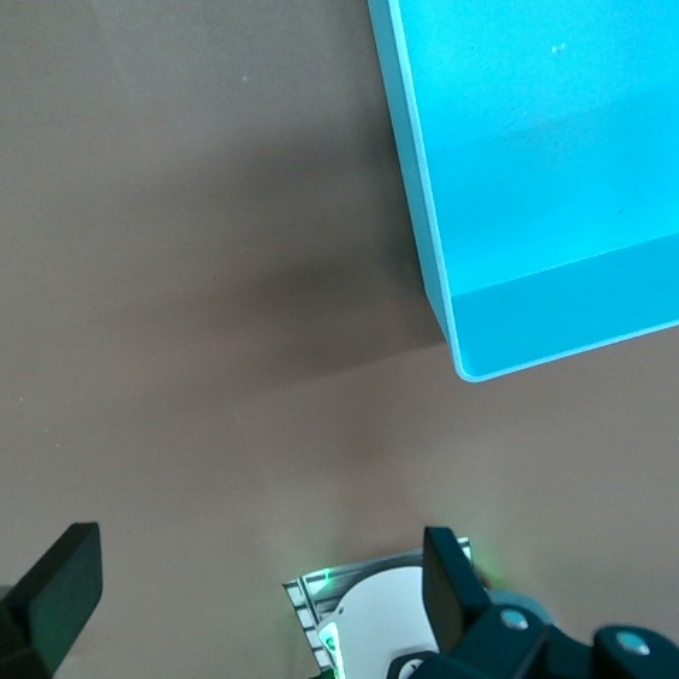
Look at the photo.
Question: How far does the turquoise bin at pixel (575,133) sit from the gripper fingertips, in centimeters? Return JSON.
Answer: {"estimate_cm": 35.0}

